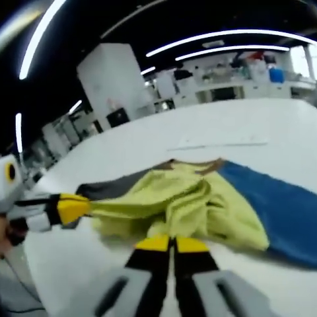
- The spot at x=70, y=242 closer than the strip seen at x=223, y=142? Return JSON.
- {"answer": true}
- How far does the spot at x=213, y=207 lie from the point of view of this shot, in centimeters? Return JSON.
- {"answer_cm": 17.2}
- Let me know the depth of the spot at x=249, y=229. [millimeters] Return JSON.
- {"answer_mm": 133}
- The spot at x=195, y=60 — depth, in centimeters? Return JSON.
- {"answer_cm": 507.7}
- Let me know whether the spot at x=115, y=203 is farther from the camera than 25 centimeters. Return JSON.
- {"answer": false}
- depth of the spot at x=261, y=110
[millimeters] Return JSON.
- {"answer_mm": 474}
